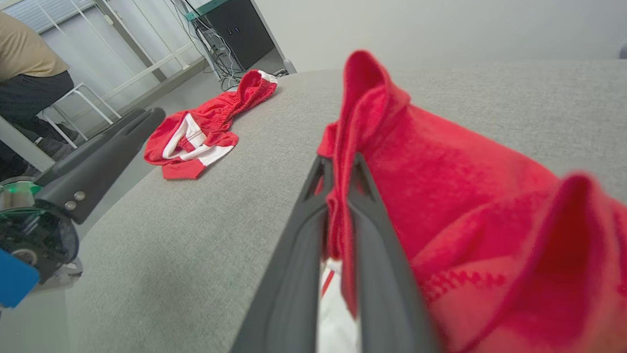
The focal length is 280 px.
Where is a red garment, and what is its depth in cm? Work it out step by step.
Position in the image: (191, 139)
Endpoints: (161, 165), (269, 75)
Size in the image = sqrt((269 - 161)^2 + (165 - 75)^2) = 141 px
True size ≈ 21.5 cm
Distance from the camera = focal length * true size / size in the image = 280 * 21.5 / 141 = 42.7 cm
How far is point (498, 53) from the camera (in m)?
0.563
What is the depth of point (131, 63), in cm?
249.5
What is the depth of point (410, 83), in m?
0.338
